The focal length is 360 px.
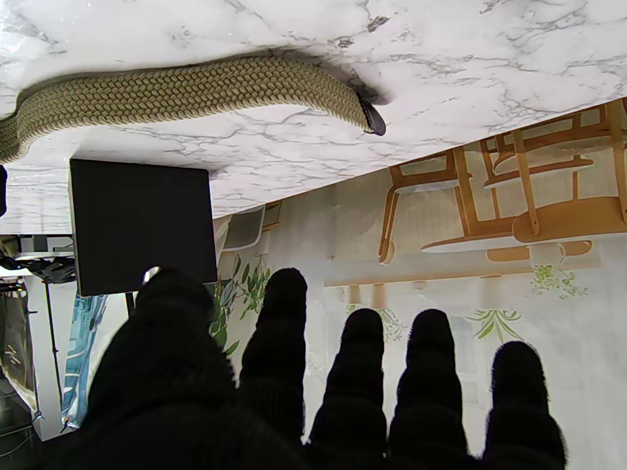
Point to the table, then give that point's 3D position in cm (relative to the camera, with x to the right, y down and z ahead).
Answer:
[519,59], at (15.3, -13.0, 25.6)

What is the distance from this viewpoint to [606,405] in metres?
0.46

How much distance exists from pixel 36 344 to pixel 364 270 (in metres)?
3.31

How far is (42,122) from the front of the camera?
10.22 inches

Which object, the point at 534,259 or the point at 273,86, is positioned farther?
the point at 534,259

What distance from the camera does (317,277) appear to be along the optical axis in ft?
2.56

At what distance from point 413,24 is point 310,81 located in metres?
0.07

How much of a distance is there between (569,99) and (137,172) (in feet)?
1.52

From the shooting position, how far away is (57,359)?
119.92 inches

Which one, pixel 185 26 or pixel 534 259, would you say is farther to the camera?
pixel 534 259

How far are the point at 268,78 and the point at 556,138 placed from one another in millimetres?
513

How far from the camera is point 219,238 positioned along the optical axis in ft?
3.68

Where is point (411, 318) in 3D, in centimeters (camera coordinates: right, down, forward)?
(18.1, 15.4, 64.1)

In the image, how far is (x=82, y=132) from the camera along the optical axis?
334 millimetres

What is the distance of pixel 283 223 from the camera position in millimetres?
896

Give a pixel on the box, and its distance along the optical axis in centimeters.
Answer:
(140, 224), 42.5 centimeters

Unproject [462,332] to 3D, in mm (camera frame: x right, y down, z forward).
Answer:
(254, 166, 582)

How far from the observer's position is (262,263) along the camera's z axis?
3.121 feet

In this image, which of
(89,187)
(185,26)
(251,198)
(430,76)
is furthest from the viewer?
(251,198)

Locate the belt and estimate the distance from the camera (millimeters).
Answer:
(179, 92), 244 millimeters
